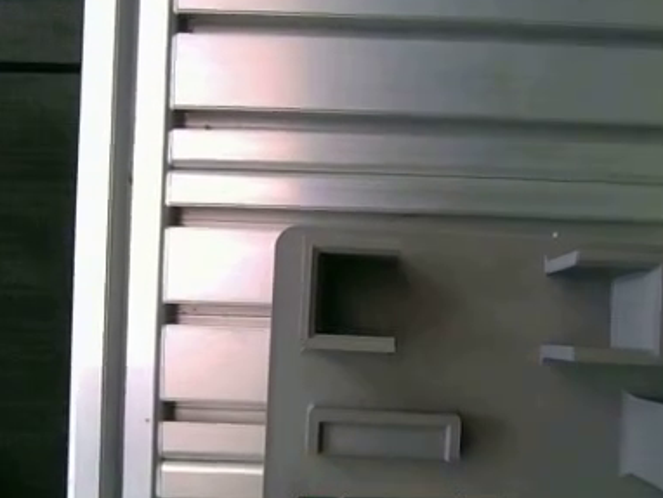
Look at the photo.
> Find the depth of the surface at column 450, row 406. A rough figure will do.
0.27 meters.
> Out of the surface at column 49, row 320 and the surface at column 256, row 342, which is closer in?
The surface at column 256, row 342.
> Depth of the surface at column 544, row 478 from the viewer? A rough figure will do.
0.26 meters.
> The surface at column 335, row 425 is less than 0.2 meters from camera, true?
No.
